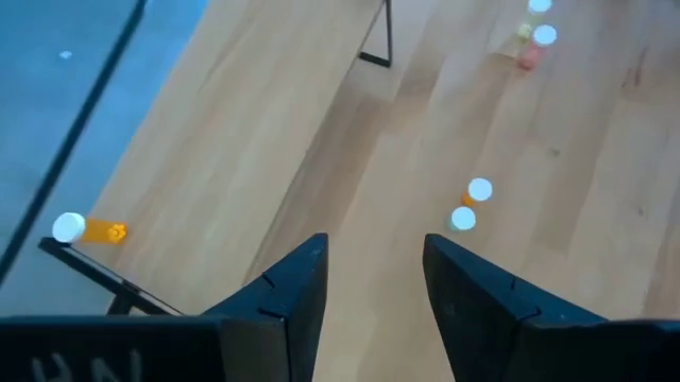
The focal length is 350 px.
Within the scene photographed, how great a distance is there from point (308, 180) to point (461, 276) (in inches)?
17.19

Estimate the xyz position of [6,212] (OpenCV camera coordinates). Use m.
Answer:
(-1.537, 0.086, 1.560)

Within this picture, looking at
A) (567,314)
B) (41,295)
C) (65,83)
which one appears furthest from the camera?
(65,83)

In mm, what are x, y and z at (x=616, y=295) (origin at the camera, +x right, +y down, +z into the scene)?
(336, 124, 417)

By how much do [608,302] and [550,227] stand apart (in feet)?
0.356

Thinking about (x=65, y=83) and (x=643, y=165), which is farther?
(x=65, y=83)

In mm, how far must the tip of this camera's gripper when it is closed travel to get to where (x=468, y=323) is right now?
41

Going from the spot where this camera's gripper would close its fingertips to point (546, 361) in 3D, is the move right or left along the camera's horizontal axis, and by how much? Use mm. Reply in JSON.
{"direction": "right", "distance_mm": 19}

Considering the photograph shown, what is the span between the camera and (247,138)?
14.52 inches

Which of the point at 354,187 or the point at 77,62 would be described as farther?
the point at 77,62

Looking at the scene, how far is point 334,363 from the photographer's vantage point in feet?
1.470

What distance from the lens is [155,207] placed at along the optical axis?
366 mm

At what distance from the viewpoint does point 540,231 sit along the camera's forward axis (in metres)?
0.445

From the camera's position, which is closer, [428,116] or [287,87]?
[287,87]

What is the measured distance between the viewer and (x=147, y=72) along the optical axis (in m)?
1.585

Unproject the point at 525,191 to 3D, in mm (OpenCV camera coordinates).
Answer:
(244, -3, 458)

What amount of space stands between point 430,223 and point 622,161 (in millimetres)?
261

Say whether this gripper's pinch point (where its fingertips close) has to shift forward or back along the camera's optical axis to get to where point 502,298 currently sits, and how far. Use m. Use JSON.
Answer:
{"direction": "back", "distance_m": 0.044}

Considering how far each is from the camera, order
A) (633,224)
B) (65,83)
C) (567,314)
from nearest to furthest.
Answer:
(567,314)
(633,224)
(65,83)

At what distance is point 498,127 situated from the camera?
1.575ft

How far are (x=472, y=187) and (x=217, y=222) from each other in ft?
0.959

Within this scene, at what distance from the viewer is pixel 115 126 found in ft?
5.101

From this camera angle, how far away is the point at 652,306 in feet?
1.343

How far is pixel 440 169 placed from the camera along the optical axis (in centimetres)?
48.1

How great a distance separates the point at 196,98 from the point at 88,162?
1.514 metres

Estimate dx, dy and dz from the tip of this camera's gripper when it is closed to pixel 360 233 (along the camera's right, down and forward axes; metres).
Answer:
(0.015, 0.036, 0.368)

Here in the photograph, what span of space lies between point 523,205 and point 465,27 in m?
0.281
